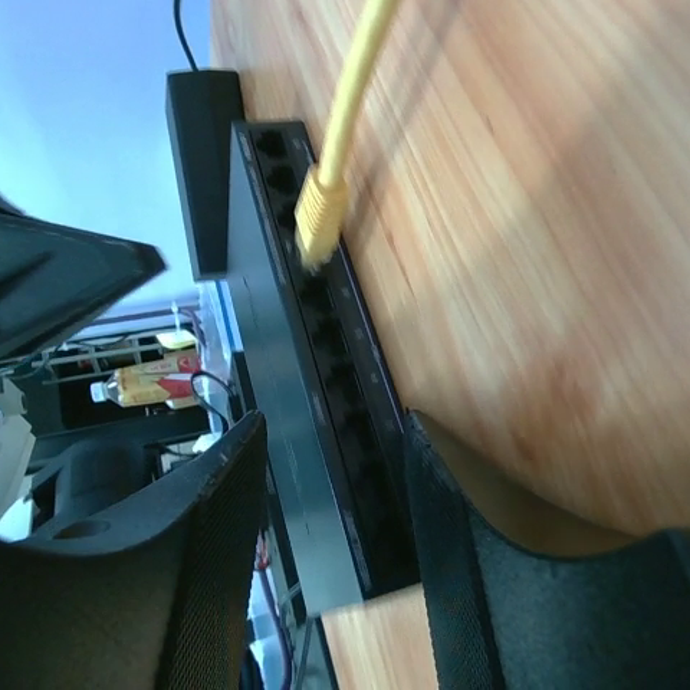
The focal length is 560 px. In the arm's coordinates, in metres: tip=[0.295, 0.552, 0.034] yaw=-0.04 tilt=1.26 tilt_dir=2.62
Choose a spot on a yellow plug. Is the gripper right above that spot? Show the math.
Yellow plug: at (316, 216)
Where the gripper would land: (337, 418)
Error right in the image ≈ -0.022 m
Error up in the image ≈ 0.050 m
Image right, in the arm's axes = (cos(yaw), sin(yaw)) = (cos(-0.04), sin(-0.04)) = (0.999, -0.040)
Image up, in the arm's axes = (-sin(yaw), cos(yaw)) = (0.040, 0.999)
Move = error right × image right + error up × image up = -0.022 × (0.999, -0.040) + 0.050 × (0.040, 0.999) = (-0.020, 0.051) m
New position = tip + move = (0.295, 0.552) + (-0.020, 0.051) = (0.275, 0.603) m
Distance to move = √((-0.020)² + 0.051²) = 0.055 m
Lined up (within 0.02 m)? 0.055 ≥ 0.02, so no
